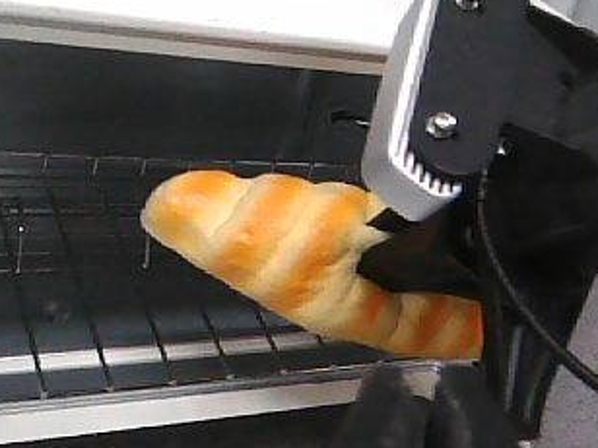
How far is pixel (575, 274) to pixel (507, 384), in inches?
Somewhere around 1.6 inches.

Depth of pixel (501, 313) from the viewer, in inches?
It's roughly 10.9 inches from the lens.

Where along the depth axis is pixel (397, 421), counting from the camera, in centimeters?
Its depth is about 9.6 centimeters.

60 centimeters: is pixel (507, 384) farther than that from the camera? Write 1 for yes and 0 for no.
0

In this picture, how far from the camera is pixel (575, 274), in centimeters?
28.3 centimeters or so.

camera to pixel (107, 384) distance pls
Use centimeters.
Estimated at 42.0 centimeters.

